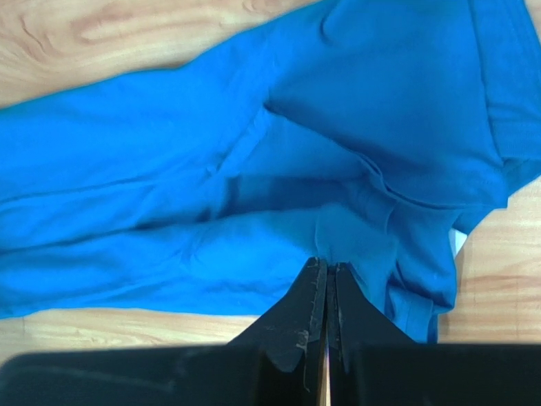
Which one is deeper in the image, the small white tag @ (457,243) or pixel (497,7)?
the small white tag @ (457,243)

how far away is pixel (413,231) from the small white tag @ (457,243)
1.3 inches

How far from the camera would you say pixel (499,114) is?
9.4 inches

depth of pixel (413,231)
10.8 inches

